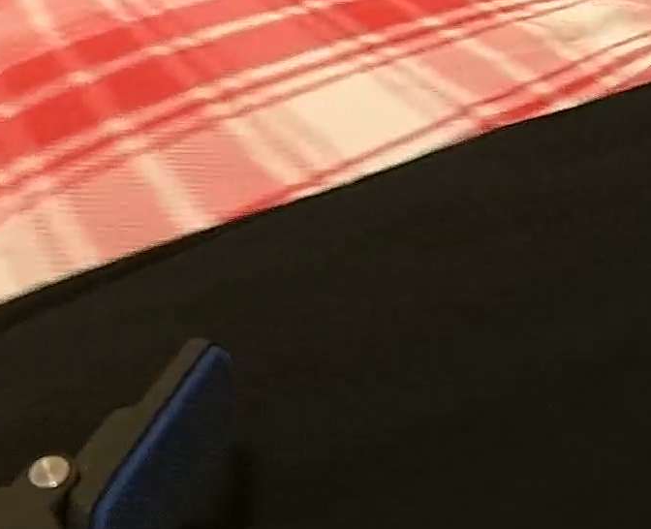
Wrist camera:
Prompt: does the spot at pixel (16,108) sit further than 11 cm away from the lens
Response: Yes.

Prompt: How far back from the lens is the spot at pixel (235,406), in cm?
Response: 16.1 cm.

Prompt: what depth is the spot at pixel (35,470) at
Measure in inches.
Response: 3.2 in from the camera.

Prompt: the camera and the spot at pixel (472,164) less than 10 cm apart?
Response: No.

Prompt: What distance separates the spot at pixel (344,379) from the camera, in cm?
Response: Estimated at 16.8 cm.

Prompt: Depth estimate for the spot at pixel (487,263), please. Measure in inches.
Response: The camera is 7.5 in from the spot at pixel (487,263).

